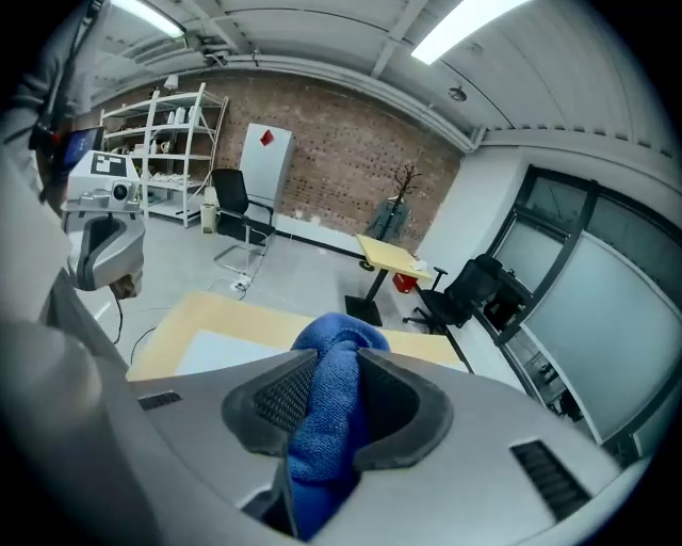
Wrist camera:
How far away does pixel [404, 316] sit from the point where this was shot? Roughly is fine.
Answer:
203 cm
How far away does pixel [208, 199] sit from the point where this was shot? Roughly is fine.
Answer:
210 cm
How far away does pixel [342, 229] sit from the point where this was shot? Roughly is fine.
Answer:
286 cm
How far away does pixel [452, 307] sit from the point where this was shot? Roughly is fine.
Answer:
169 cm
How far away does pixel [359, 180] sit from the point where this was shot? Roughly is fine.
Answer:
240 cm
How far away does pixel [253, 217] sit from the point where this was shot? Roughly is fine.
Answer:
203 cm
